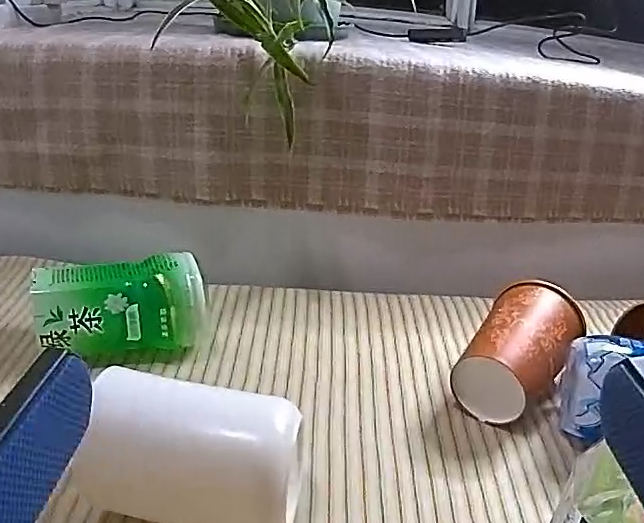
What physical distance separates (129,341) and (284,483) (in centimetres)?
18.3

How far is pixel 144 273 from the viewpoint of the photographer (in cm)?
39.5

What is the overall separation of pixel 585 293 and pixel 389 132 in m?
0.262

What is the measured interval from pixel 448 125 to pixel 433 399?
23.3cm

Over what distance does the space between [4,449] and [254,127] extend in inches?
17.44

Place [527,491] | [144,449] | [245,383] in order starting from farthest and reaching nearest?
[245,383], [527,491], [144,449]

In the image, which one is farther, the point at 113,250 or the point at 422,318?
the point at 113,250

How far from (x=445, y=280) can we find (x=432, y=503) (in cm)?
28.5

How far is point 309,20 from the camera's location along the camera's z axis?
45.1 centimetres

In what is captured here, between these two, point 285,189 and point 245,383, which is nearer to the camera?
point 245,383

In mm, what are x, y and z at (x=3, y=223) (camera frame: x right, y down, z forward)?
(-305, -29, 534)

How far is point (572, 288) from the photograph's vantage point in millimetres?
574

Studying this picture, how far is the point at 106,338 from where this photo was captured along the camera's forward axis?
384 millimetres

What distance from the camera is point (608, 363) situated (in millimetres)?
331

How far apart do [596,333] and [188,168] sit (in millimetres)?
375

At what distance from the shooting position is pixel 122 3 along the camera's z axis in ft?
3.706

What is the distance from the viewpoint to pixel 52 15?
64.9 cm

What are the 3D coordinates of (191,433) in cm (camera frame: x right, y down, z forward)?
(-5.6, 7.5, 25.5)

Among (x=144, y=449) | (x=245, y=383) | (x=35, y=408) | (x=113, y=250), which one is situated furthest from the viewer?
(x=113, y=250)

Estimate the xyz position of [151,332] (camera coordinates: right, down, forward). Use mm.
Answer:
(-112, 48, 393)

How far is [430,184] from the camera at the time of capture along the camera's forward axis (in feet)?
1.715

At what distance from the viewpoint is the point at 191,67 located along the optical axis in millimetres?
477

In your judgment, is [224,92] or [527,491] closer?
[527,491]
